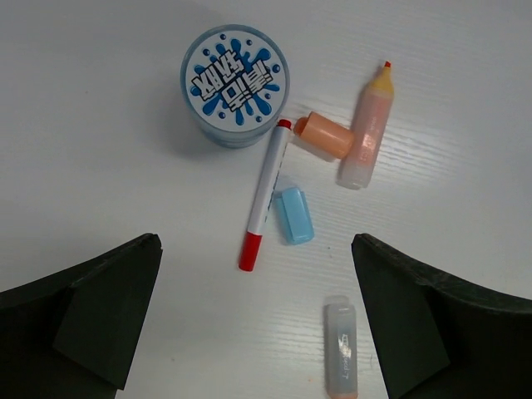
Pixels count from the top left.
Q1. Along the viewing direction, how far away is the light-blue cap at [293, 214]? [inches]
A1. 9.8 in.

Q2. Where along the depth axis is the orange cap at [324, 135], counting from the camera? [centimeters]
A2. 24.5 cm.

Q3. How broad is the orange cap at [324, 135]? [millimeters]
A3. Something like 22 mm.

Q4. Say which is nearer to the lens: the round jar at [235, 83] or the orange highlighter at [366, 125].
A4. Pretty sure it's the round jar.

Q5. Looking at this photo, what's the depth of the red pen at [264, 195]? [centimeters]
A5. Approximately 25.0 cm.

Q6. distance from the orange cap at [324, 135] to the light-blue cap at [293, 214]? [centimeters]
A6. About 6.4 cm apart.

